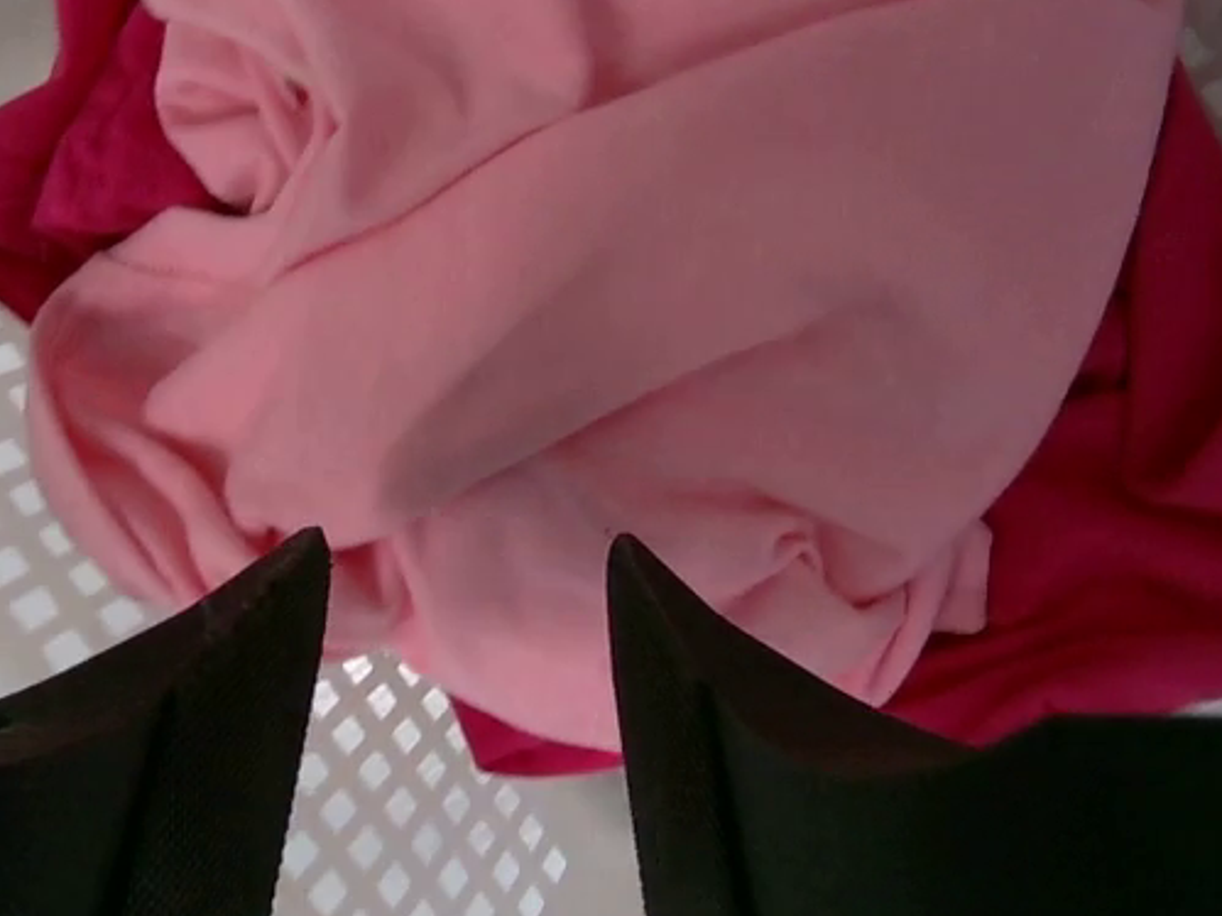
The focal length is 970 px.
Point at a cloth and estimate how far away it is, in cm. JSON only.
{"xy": [733, 277], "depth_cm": 14.8}
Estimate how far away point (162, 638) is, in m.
0.101
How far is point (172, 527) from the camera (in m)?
0.189
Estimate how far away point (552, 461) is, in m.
0.158
